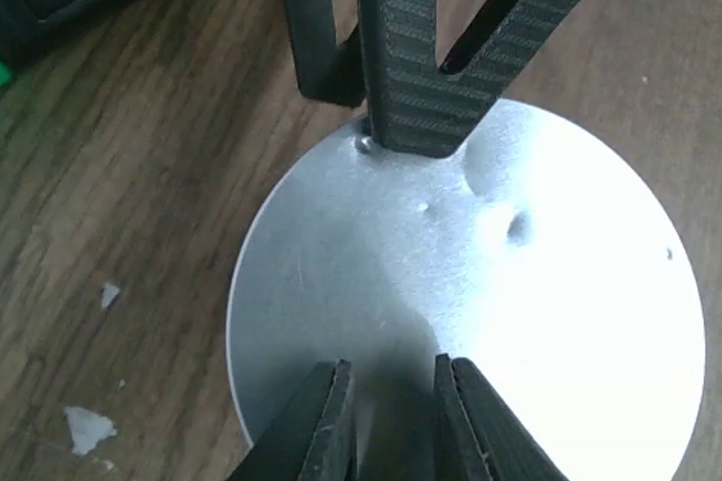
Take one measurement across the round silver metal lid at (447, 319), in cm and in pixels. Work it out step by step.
Physical size: about 8.3 cm
Edge pixels: (227, 329), (700, 308)
Size in pixels = sqrt((700 - 227)^2 + (329 - 308)^2) = 473 px
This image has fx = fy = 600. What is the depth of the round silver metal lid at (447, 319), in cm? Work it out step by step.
Depth = focal length * physical size / size in pixels = 600 * 8.3 / 473 = 10.5 cm
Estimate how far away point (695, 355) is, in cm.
10.5
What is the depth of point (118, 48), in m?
0.212
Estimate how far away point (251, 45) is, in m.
0.218
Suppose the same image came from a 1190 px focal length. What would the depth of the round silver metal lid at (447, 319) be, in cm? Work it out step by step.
Depth = focal length * physical size / size in pixels = 1190 * 8.3 / 473 = 20.9 cm
